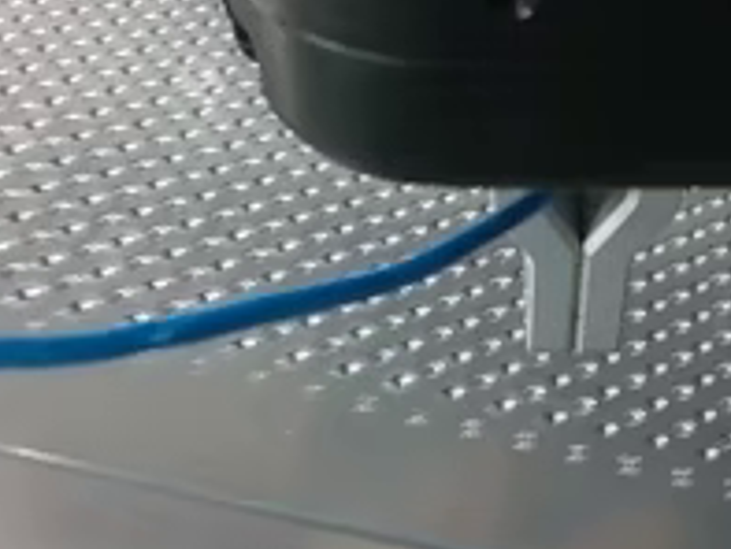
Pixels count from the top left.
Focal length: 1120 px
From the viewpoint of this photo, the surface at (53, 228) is 18.0 inches away.
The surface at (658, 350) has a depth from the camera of 17.9 inches.
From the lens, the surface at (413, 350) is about 17.1 inches away.
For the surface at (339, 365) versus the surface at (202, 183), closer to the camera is the surface at (339, 365).
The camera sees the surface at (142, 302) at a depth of 17.0 inches.
